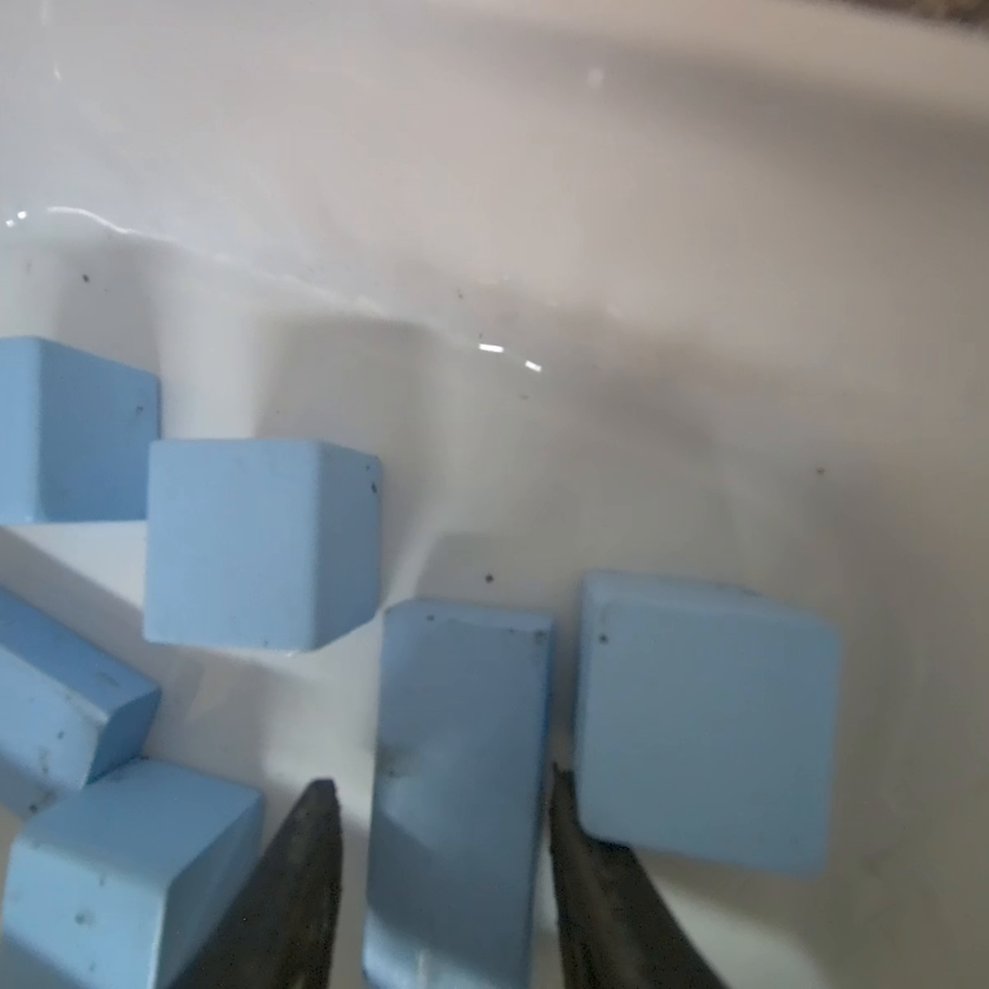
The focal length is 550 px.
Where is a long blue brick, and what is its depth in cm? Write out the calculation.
Location: (457, 729)
Opposite edges: (372, 793), (542, 804)
Size in pixels = sqrt((542 - 372)^2 + (804 - 793)^2) = 170 px
Actual size ≈ 2.9 cm
Depth = focal length * actual size / size in pixels = 550 * 2.9 / 170 = 9.4 cm
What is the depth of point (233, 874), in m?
0.108
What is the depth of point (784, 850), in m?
0.070
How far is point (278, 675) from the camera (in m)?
0.118
